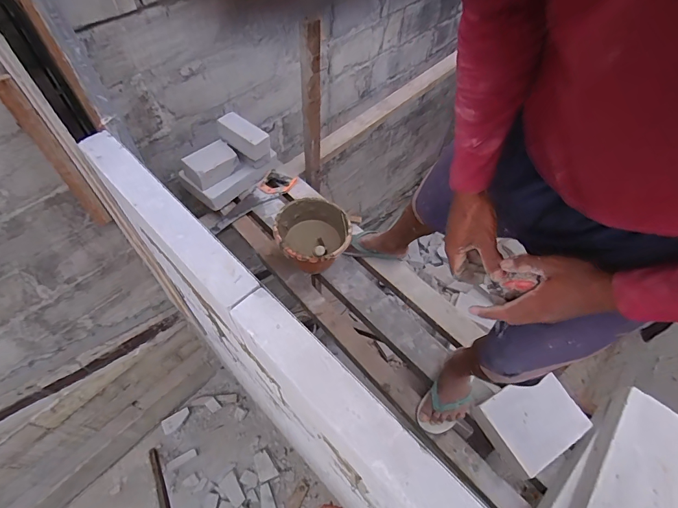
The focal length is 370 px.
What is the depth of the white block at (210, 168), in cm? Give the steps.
Edge pixels: (187, 177), (235, 152)
Physical size ≈ 20.2 cm
Size in pixels = √((235 - 187)² + (177 - 152)²) = 54 px
Distance from the camera = focal length × physical size / size in pixels = 370 × 20.2 / 54 = 138.4 cm
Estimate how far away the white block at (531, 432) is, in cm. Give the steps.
Edge pixels: (495, 450), (568, 393)
Physical size ≈ 26.3 cm
Size in pixels = √((568 - 495)² + (450 - 393)²) = 93 px
Distance from the camera = focal length × physical size / size in pixels = 370 × 26.3 / 93 = 104.6 cm
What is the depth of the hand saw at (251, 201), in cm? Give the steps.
Edge pixels: (217, 235), (286, 174)
Physical size ≈ 36.0 cm
Size in pixels = √((286 - 217)² + (235 - 174)²) = 92 px
Distance from the camera = focal length × physical size / size in pixels = 370 × 36.0 / 92 = 144.8 cm
